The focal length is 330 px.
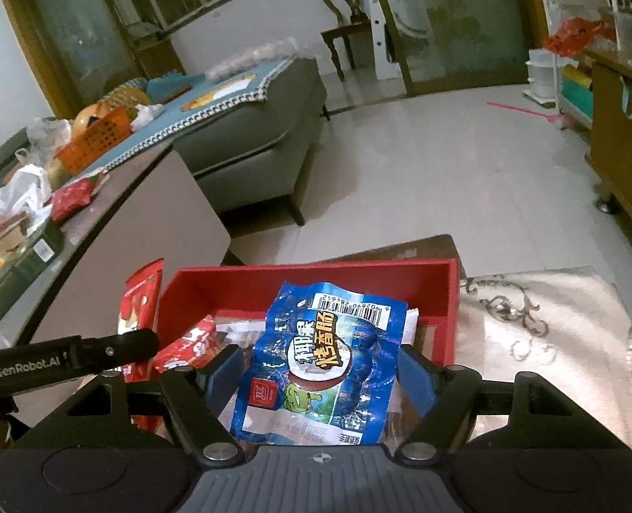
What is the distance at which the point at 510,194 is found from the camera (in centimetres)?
74.7

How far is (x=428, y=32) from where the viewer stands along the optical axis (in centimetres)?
130.3

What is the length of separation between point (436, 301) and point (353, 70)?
2.550 meters

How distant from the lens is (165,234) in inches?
23.22

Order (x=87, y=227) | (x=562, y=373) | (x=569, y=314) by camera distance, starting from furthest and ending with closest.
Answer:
1. (x=87, y=227)
2. (x=569, y=314)
3. (x=562, y=373)

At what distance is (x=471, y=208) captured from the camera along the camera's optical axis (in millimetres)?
763

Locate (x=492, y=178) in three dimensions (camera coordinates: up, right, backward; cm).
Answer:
(22.2, 48.3, -81.8)

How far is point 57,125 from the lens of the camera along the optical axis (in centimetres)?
85.5

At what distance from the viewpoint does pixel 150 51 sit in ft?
7.372

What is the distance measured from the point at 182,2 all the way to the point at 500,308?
3446 mm

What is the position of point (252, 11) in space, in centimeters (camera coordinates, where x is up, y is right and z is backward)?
(209.6, -55.0, -227.3)

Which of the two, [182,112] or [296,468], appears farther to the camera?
[182,112]

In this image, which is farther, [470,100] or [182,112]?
[470,100]

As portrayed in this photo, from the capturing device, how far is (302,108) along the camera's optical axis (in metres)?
0.916

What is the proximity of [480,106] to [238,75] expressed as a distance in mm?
958

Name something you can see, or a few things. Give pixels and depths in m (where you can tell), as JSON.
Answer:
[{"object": "orange basket", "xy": [97, 141], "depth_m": 0.892}, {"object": "blue sausage packet", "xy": [322, 370], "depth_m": 0.125}, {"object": "wooden cabinet", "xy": [628, 149]}, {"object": "grey sofa", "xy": [259, 141], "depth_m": 0.743}]

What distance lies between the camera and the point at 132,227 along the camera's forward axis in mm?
512

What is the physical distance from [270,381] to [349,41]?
2758 millimetres
